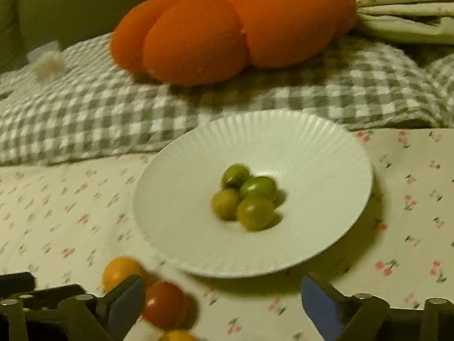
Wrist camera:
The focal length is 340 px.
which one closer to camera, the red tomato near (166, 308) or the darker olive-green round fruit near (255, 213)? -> The red tomato
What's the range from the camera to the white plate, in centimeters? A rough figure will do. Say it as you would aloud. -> Thirty-two centimetres
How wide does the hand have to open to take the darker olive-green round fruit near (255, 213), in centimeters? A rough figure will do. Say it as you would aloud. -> Three centimetres
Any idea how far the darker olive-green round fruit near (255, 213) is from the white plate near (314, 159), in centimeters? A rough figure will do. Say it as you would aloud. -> Nine centimetres
